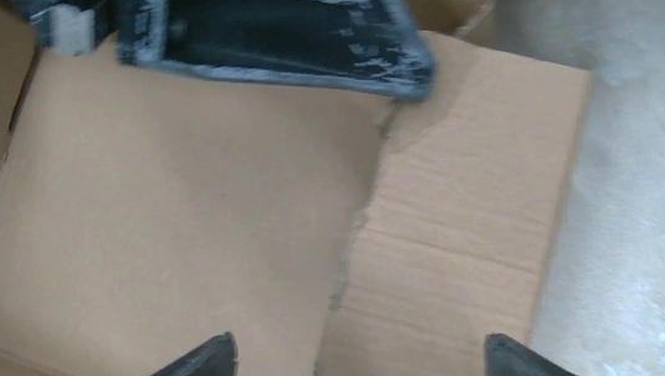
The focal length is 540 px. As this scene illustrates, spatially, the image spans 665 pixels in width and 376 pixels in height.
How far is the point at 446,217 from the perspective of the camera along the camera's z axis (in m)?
0.17

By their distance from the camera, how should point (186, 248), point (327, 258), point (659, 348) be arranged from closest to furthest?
point (659, 348) → point (327, 258) → point (186, 248)

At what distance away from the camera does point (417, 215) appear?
0.17m

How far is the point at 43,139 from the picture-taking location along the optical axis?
30.6cm

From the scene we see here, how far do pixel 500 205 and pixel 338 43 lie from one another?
2.74 inches

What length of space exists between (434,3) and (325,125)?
82 mm

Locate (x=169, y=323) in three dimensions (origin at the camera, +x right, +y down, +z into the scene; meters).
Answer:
(-0.080, 0.067, 0.264)

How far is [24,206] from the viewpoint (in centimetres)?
30.5

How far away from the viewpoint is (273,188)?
25.7cm

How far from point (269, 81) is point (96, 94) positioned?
0.605 ft

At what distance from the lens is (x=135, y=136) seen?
0.29m

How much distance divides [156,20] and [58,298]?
0.22 metres

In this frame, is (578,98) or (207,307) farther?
(207,307)

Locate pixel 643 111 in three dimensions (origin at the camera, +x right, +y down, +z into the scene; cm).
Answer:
(12.4, -3.1, 20.9)

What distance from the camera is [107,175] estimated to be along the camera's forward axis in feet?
0.95

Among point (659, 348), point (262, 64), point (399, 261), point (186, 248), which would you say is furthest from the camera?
point (186, 248)

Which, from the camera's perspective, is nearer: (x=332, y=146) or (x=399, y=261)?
(x=399, y=261)

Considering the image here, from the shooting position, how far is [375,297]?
16.9cm

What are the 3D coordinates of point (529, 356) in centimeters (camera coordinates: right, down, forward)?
(4.4, 3.7, 11.3)

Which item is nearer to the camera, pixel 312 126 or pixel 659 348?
pixel 659 348

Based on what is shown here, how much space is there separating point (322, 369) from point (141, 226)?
0.15 meters

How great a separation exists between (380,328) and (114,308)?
168 millimetres

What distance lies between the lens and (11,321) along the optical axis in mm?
297
